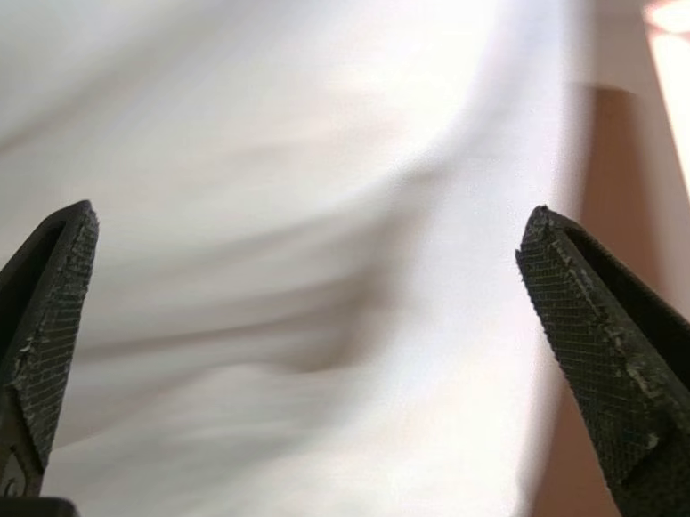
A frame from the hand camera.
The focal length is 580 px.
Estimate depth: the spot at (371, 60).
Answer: 0.188 m.
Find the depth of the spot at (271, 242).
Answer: 0.201 m.
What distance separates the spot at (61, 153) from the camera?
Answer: 0.144 m.
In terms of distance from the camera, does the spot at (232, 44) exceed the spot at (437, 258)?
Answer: No.
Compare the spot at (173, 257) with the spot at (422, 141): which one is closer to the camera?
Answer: The spot at (173, 257).
